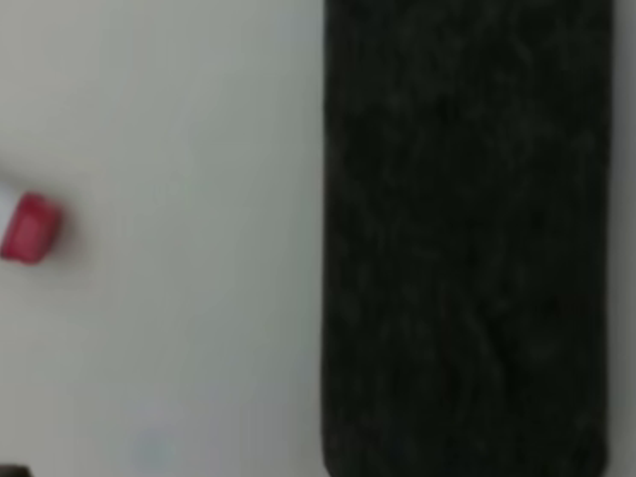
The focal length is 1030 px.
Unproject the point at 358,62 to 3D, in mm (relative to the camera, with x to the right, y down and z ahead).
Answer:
(7, -31, 182)

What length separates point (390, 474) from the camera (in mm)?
186

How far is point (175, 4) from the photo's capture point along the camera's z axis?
19.3 centimetres

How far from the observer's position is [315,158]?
0.634 feet

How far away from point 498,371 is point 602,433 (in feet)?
0.074

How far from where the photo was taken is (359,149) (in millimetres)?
183

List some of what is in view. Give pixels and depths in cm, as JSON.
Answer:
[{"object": "eraser", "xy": [469, 185], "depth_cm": 18.3}]

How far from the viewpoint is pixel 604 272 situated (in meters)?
0.186

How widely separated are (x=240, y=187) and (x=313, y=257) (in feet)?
0.063

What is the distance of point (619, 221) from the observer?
194 mm

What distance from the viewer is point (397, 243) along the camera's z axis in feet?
0.602

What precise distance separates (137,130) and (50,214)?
22mm

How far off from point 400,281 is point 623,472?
0.185 feet

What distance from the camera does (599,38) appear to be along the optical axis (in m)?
0.182

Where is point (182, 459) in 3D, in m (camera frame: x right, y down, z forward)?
(-0.026, 0.042, 0.194)
